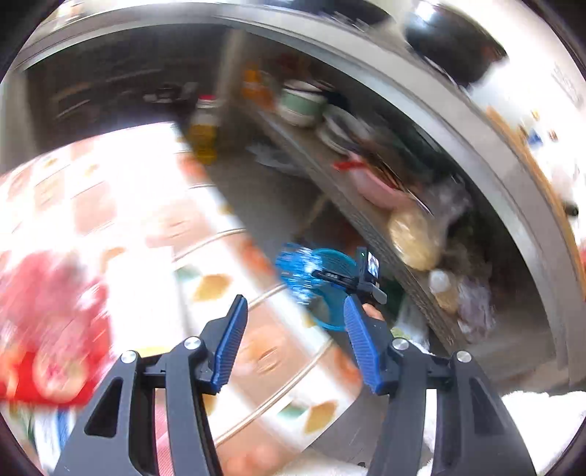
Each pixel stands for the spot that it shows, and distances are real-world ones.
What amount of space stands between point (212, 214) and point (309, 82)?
2.787 ft

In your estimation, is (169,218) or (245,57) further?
(245,57)

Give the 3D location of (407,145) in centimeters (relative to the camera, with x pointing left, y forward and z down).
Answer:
(-41.7, 68.8, -36.8)

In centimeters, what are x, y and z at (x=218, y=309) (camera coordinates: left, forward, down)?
(8.6, 24.1, 7.2)

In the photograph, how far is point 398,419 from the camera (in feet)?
0.142

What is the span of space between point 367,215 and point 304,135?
14.56 inches

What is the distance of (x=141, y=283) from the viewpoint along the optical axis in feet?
0.631

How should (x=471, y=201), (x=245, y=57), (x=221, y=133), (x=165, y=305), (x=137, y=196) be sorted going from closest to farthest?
(x=165, y=305) → (x=137, y=196) → (x=471, y=201) → (x=245, y=57) → (x=221, y=133)

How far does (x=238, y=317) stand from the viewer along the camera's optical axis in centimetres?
10.3

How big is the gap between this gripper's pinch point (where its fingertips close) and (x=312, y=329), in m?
0.169

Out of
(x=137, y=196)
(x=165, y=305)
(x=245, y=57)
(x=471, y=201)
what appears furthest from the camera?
(x=245, y=57)

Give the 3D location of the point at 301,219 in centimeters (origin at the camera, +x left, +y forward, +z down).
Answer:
(-3.9, 100.8, -11.8)

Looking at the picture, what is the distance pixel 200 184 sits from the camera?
0.333 m

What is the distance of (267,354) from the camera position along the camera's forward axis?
0.232 metres

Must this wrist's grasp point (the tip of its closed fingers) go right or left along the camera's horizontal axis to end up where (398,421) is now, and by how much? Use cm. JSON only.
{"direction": "right", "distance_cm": 2.9}

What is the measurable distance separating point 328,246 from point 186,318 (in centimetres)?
80.7

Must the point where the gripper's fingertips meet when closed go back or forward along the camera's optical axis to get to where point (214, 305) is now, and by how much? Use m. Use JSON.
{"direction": "forward", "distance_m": 0.111}

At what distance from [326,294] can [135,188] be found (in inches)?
25.39

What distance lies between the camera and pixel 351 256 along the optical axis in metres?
0.843

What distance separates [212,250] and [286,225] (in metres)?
0.695

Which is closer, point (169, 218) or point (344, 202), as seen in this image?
point (169, 218)

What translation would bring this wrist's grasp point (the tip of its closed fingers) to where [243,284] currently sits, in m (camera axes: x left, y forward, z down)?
(0.060, 0.139, 0.012)

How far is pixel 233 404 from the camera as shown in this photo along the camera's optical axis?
188mm

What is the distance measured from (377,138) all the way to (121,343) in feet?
2.840

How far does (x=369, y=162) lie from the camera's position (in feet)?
1.880

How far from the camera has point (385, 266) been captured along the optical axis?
1.990 feet

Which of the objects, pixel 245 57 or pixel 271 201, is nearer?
pixel 245 57
